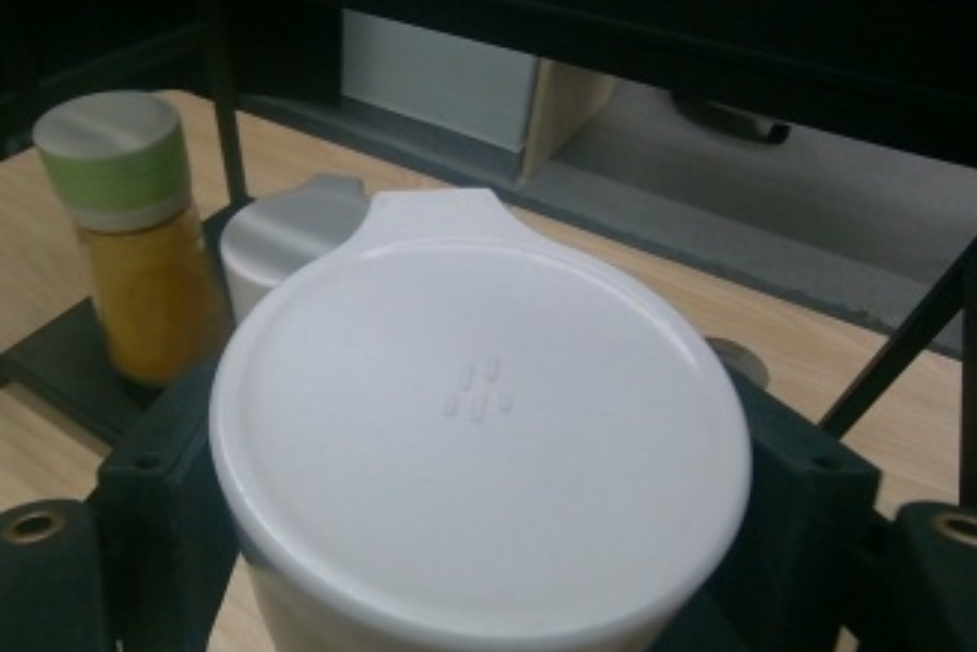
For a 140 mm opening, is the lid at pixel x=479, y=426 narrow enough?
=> yes
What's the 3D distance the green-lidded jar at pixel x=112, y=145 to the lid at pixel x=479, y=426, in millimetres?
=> 233 mm
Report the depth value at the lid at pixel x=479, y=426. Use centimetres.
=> 7 cm
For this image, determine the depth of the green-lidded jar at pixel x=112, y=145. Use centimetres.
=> 25 cm
